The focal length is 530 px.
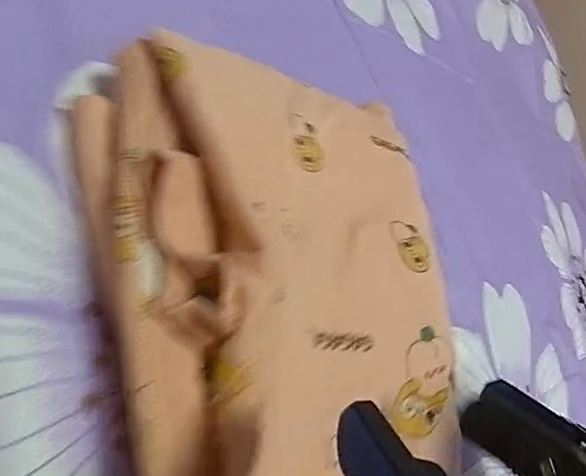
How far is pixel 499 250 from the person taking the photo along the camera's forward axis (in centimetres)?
42.4

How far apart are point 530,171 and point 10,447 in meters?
0.623

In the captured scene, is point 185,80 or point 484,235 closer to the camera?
point 185,80

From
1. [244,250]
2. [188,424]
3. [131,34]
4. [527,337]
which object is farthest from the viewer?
[527,337]

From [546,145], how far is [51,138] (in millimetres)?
731

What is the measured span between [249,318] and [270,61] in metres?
0.197

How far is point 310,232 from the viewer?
0.671ft

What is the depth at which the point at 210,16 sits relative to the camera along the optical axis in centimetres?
29.2

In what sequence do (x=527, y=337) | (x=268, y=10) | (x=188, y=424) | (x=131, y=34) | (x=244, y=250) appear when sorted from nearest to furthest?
(x=188, y=424), (x=244, y=250), (x=131, y=34), (x=268, y=10), (x=527, y=337)

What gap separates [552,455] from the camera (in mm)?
213

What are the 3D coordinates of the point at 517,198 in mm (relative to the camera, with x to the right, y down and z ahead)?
(240, -43, 523)

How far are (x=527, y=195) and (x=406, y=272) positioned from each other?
38.0 centimetres

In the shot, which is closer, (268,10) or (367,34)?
(268,10)

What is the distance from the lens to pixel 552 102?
32.53 inches

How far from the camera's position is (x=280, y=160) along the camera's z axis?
20.8cm

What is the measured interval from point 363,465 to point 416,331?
0.451 ft

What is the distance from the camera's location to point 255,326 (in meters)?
0.164

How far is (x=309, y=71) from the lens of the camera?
33.5 centimetres

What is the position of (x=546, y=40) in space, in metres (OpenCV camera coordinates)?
(0.487, -0.357, 0.849)

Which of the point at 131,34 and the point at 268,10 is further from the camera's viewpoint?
the point at 268,10

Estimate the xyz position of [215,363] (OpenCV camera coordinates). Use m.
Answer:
(-0.023, 0.038, 0.154)

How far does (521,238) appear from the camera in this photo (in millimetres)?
481

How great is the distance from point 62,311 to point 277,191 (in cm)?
8.9
